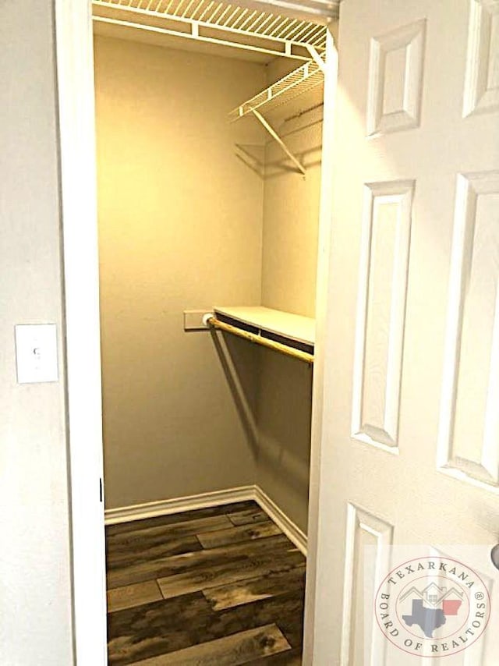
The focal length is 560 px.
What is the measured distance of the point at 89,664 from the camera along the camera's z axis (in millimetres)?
1252

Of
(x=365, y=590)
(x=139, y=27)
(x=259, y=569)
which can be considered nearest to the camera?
(x=365, y=590)

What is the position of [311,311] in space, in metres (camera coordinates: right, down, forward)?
(0.28, -0.10, 2.54)

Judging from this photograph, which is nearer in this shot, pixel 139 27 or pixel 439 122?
pixel 439 122

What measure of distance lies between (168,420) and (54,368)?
1808 mm

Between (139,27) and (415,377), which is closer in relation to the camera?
(415,377)

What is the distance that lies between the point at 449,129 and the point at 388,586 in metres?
1.00

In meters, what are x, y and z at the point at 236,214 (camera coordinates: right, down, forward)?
(-0.07, -0.62, 2.91)

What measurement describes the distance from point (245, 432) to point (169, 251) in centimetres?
108

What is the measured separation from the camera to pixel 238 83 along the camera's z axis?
9.20 ft

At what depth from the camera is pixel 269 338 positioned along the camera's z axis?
249cm

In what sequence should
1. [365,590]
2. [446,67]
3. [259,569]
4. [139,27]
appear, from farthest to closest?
1. [259,569]
2. [139,27]
3. [365,590]
4. [446,67]

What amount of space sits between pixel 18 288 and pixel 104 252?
1608mm

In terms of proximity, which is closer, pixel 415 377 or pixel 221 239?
pixel 415 377

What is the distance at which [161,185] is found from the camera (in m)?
2.73

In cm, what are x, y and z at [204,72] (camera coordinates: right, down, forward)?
(-22, -127, 272)

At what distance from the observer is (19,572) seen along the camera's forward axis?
3.85ft

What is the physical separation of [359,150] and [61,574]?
1.16 metres

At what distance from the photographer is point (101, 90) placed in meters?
2.55

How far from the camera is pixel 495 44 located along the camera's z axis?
3.25ft

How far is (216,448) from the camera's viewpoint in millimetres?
3061

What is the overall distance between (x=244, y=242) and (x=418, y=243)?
1.85 m

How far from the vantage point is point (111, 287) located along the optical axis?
8.91 feet
